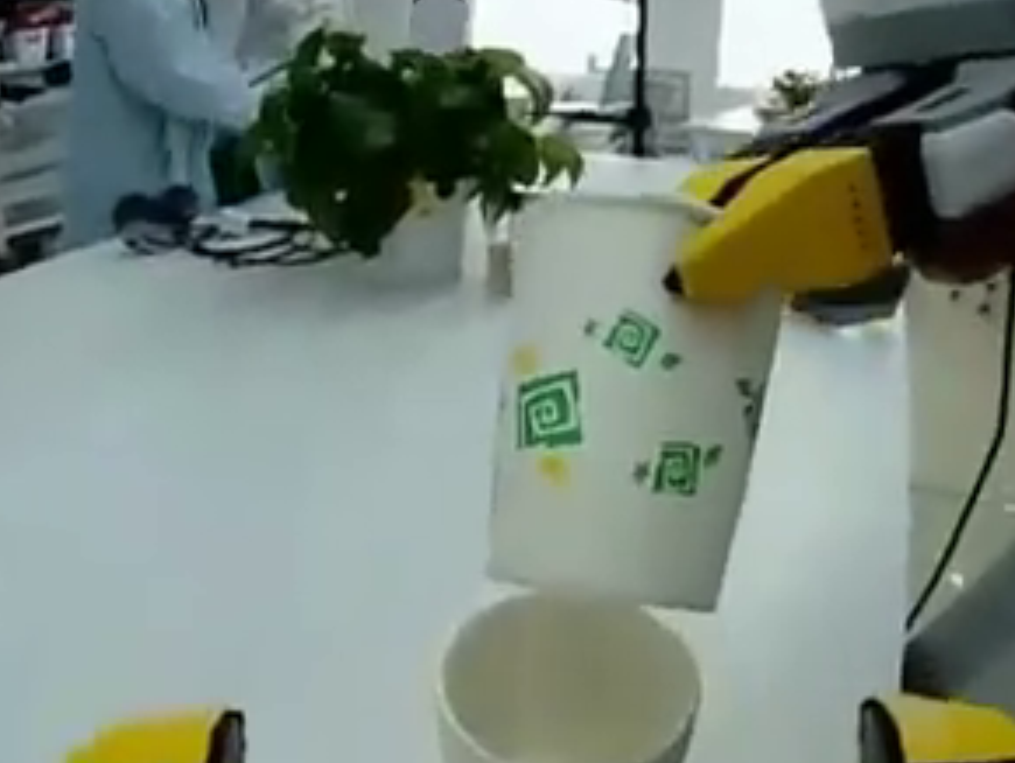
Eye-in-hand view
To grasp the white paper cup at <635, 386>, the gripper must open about 0.057 meters.
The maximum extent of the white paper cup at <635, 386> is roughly 0.085 meters.
